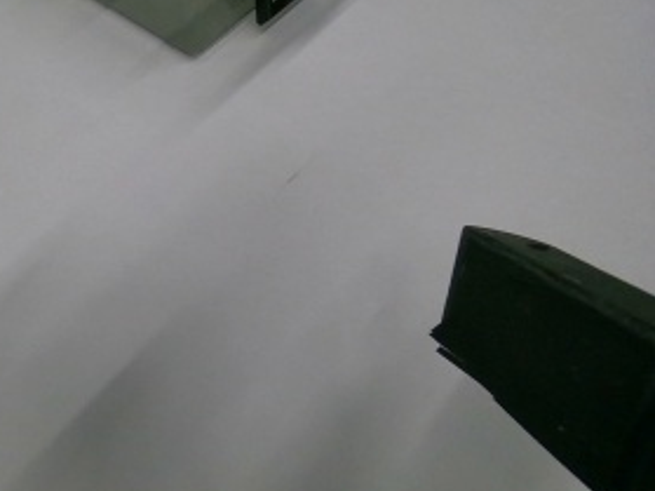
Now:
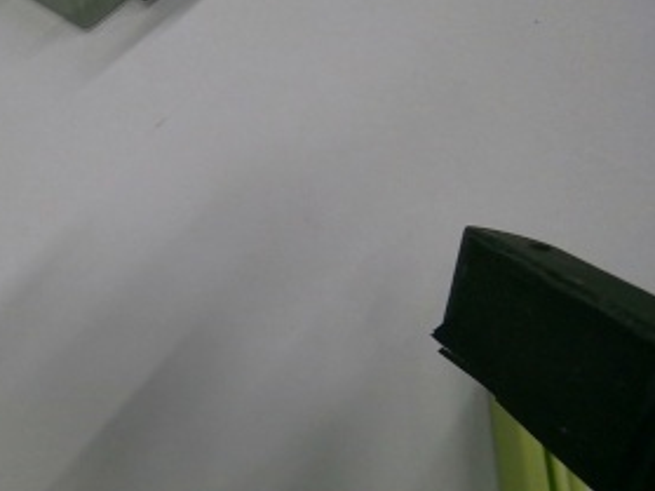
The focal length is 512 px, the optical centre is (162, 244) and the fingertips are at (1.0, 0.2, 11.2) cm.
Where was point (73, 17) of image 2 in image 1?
[173, 41]
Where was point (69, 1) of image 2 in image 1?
[168, 21]
